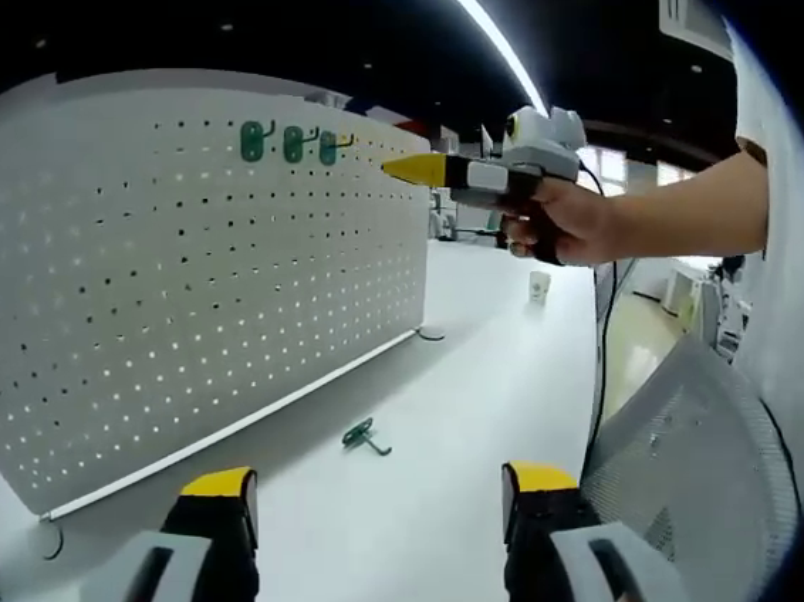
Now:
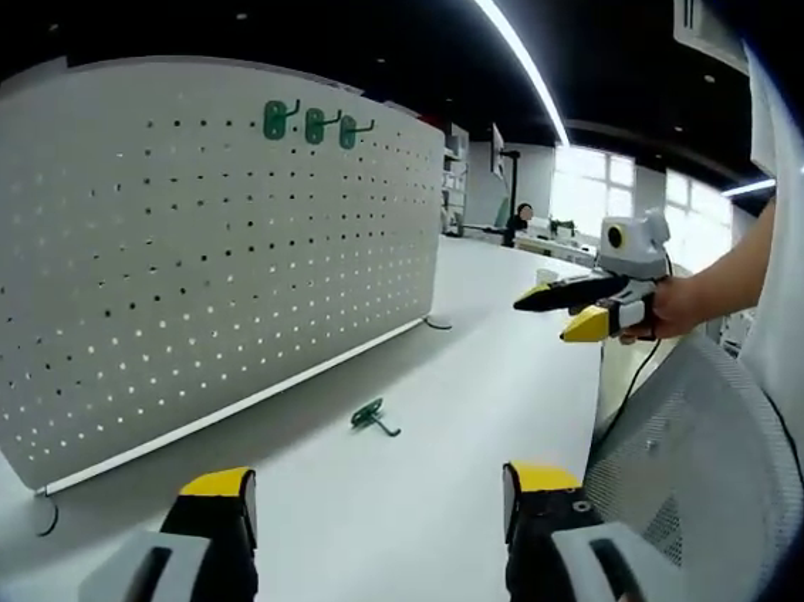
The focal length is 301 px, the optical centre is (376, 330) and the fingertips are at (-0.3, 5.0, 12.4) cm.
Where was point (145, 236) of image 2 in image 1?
[131, 267]
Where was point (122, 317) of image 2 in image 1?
[115, 348]
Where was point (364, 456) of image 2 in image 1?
[357, 474]
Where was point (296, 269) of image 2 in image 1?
[283, 290]
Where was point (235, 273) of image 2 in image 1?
[224, 297]
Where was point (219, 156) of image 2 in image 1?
[197, 182]
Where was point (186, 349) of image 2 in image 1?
[177, 377]
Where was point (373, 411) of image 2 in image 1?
[364, 430]
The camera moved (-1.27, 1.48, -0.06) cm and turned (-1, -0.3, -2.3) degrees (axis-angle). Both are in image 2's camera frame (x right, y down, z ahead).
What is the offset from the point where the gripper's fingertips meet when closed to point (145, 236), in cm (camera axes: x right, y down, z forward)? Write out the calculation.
In image 1: (131, 267)
Lens distortion: too large to triangulate
Estimated depth ≈ 18.9 cm
Right of the camera ≈ -19.5 cm
Down from the camera ≈ -7.9 cm
Offset = (right, down, depth) - fingertips = (-19.5, -7.9, 18.9) - (-0.3, 5.0, 12.4) = (-19.2, -12.9, 6.5) cm
Is that point where the fingertips would close? no
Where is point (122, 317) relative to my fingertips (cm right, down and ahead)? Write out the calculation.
In image 1: (115, 348)
Lens distortion: too large to triangulate
Estimated depth ≈ 19.1 cm
Right of the camera ≈ -22.0 cm
Down from the camera ≈ -1.1 cm
Offset = (right, down, depth) - fingertips = (-22.0, -1.1, 19.1) - (-0.3, 5.0, 12.4) = (-21.7, -6.1, 6.7) cm
Is that point where the fingertips would close? no
